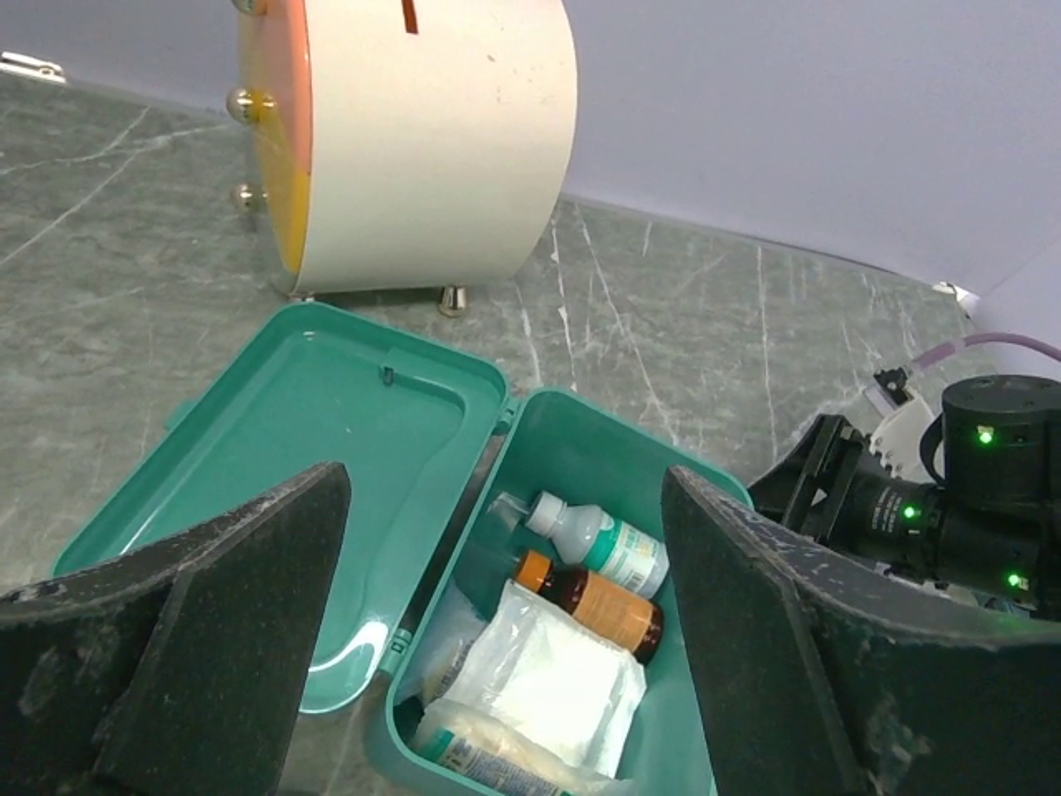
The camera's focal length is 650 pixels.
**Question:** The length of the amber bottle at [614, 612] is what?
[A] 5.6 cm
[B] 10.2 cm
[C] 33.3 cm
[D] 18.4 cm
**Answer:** B

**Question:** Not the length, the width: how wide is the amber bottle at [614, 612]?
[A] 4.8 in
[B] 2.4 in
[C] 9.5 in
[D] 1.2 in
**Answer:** D

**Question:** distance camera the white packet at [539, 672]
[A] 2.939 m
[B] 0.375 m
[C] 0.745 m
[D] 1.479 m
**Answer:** B

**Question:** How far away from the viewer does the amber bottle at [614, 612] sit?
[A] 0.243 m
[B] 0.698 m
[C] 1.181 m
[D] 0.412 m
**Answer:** D

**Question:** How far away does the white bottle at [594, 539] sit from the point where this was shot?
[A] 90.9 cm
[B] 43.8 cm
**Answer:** B

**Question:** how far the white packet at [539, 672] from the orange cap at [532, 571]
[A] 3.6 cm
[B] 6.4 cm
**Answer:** B

